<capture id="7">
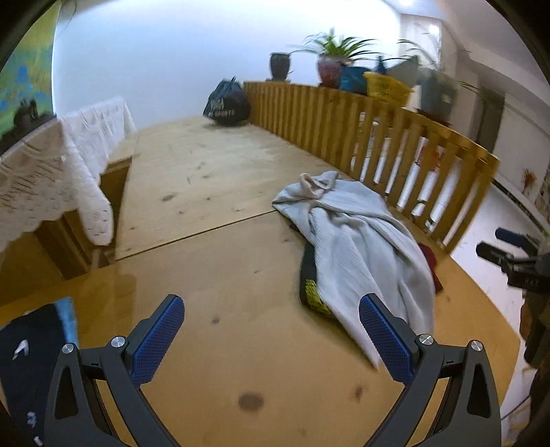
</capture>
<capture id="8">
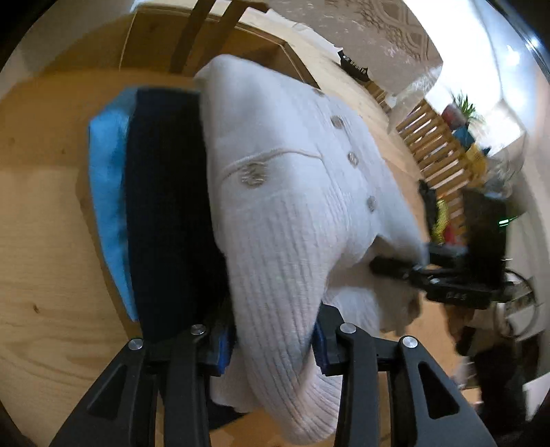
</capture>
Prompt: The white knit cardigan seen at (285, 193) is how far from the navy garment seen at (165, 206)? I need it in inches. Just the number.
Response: 3.0

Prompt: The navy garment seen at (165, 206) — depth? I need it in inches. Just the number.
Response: 4.6

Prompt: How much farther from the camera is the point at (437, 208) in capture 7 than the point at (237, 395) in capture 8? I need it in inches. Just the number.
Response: 12.6

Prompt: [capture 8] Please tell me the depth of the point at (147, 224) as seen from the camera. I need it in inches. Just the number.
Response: 4.3

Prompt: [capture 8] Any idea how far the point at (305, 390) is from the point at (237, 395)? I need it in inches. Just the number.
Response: 1.5

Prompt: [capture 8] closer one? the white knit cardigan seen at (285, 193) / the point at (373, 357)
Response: point at (373, 357)

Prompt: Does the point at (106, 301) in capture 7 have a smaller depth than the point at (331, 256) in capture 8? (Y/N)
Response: N

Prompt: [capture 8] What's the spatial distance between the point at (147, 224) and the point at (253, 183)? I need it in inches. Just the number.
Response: 2.7

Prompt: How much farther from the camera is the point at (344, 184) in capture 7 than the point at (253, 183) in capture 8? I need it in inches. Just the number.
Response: 17.4

